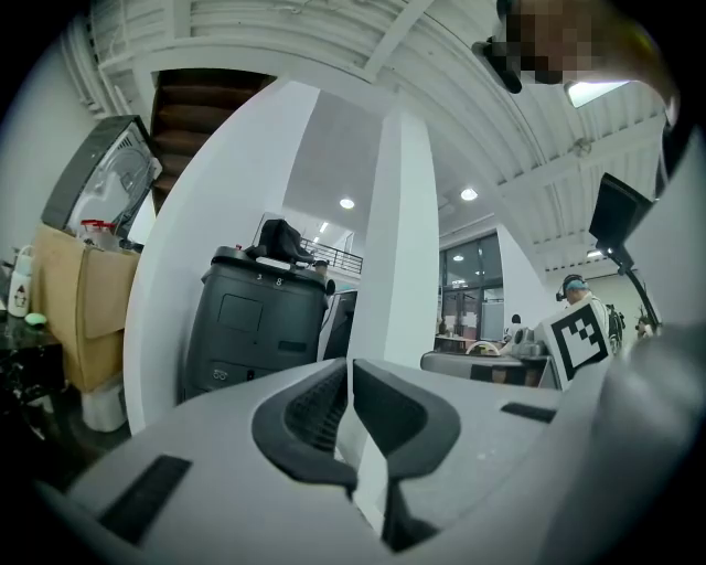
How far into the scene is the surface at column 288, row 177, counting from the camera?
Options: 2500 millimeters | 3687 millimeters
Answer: 2500 millimeters
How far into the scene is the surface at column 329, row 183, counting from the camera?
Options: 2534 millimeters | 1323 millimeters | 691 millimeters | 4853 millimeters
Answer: 4853 millimeters
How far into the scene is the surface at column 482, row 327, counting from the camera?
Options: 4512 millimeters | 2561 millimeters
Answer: 4512 millimeters
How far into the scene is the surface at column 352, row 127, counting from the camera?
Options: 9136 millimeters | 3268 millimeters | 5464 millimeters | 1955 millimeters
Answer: 3268 millimeters
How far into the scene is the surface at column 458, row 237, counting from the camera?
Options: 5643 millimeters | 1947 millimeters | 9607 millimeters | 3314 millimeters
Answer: 5643 millimeters
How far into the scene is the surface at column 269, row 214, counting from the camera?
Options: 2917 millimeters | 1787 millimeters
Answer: 1787 millimeters
